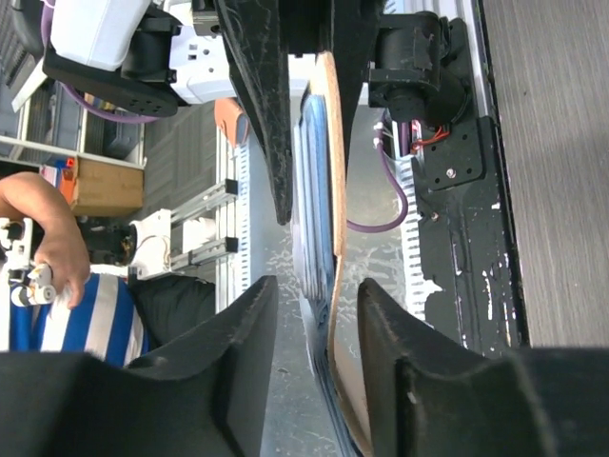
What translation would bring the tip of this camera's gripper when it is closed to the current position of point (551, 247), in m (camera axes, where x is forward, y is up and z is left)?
(0.229, 0.002, -0.230)

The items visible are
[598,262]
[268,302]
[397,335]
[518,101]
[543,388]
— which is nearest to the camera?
[543,388]

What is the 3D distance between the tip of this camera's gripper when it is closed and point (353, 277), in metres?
0.42

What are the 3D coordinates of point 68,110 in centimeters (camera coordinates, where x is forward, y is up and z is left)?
(343.5, 95.9, 191.9)

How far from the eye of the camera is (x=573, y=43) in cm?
38.4

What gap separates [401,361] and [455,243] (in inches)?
16.23

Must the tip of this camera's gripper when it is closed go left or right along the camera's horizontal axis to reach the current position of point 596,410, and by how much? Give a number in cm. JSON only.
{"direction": "right", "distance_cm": 1.8}

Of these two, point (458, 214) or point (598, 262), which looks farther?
point (458, 214)

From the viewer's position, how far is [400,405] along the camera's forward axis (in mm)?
69

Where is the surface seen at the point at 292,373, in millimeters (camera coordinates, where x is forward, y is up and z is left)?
(635, -225, 18)

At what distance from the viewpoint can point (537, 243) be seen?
38.8 cm

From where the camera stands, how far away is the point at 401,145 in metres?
0.53

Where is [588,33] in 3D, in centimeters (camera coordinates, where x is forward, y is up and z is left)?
(37.4, 18.4, -26.8)

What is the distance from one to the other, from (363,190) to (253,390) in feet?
1.59

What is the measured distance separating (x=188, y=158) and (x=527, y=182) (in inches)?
111.50

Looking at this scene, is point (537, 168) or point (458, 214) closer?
point (537, 168)

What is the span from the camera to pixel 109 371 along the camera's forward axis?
4.1 centimetres

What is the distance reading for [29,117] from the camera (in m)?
3.27

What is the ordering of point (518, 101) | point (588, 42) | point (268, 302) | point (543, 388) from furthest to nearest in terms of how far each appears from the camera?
point (518, 101), point (588, 42), point (268, 302), point (543, 388)

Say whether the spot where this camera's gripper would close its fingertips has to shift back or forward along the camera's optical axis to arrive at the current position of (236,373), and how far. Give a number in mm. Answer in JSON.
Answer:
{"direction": "back", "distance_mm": 68}

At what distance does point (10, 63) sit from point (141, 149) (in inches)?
126.23

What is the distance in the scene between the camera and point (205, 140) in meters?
2.83

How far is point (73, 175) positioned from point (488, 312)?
11.642 feet

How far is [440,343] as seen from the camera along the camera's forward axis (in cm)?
8.3

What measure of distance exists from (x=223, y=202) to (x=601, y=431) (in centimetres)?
84.3

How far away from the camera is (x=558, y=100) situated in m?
0.39

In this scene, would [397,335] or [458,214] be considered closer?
[397,335]
